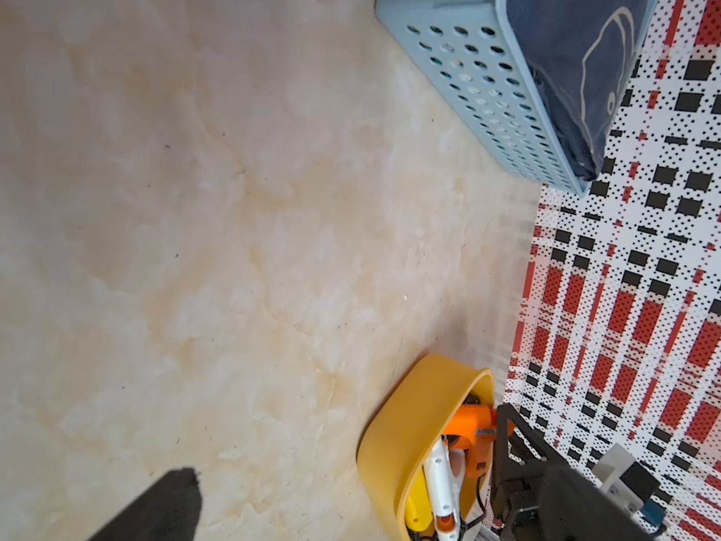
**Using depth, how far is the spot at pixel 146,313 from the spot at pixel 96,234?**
Roughly 4.0 centimeters

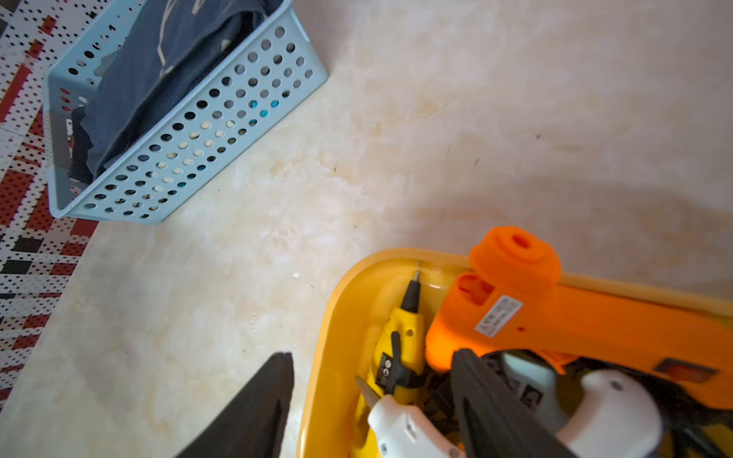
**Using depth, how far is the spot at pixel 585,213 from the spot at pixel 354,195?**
Roughly 17.8 centimeters

